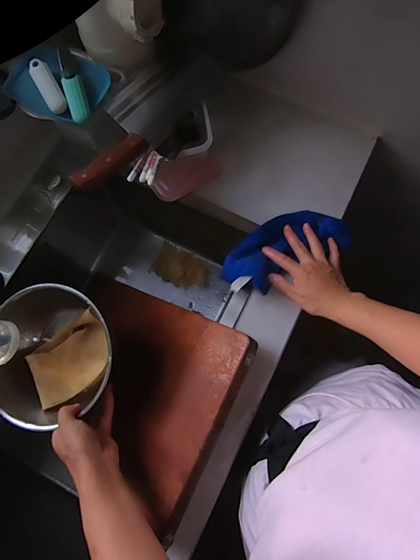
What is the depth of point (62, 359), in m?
0.46
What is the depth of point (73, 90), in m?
0.47
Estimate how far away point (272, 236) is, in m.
0.51
